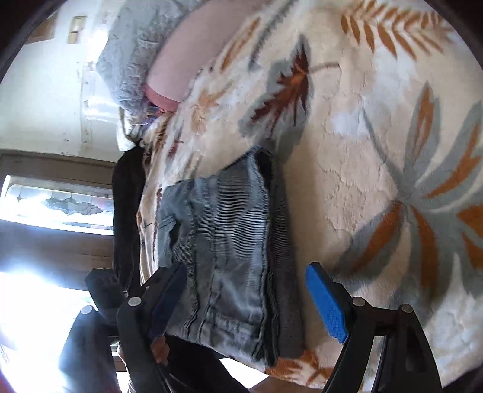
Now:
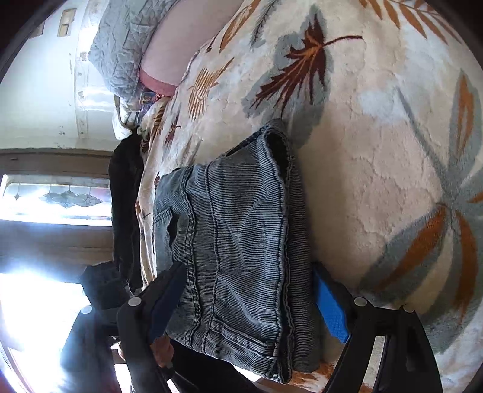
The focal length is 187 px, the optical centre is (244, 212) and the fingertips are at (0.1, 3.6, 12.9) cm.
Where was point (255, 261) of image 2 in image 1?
[245, 256]
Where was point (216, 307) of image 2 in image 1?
[211, 299]
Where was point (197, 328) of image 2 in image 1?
[194, 320]
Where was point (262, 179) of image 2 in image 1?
[251, 189]
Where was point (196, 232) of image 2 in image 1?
[197, 234]
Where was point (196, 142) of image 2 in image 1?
[198, 157]
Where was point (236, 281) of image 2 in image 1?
[229, 274]
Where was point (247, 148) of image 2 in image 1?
[240, 164]
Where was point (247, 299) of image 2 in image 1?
[238, 289]
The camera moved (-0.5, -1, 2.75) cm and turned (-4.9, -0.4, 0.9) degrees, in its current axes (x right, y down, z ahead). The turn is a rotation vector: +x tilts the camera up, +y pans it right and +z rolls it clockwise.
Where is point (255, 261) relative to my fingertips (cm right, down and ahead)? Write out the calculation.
Match in image 1: (245, 256)
Lens distortion: small
Without the rotation = (245, 256) rotated by (4.9, 0.4, -0.9) degrees = (247, 239)
Shift in y = 239 - 261 = -22 px
Pixels from centre = 239 - 212 = 27 px
Depth = (focal length · move down - pixels from centre · move ahead) / shift = (187 · (-1) - 27 · 2.75) / (-22) = (-187 - 74.25) / (-22) = -261.25 / (-22) = 11.9 cm
Right of the camera = (x - centre x) · depth / focal length = (255 - 244) · 11.9 / 187 = 0.7 cm
Down from the camera = (y - centre y) · depth / focal length = (261 - 212) · 11.9 / 187 = 3.1 cm
Offset = (right, down, depth) - fingertips = (0.7, 3.1, 11.9) - (0.1, 3.6, 12.9) = (0.6, -0.5, -1.0) cm
Would the fingertips close on that exact spot? yes
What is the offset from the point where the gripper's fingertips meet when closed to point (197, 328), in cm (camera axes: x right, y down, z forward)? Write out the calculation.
Match in image 1: (194, 320)
Lens distortion: too large to triangulate
Depth ≈ 14.2 cm
Right of the camera ≈ -4.3 cm
Down from the camera ≈ 10.6 cm
Offset = (right, down, depth) - fingertips = (-4.3, 10.6, 14.2) - (0.1, 3.6, 12.9) = (-4.4, 7.0, 1.3) cm
Would the fingertips close on that exact spot? no
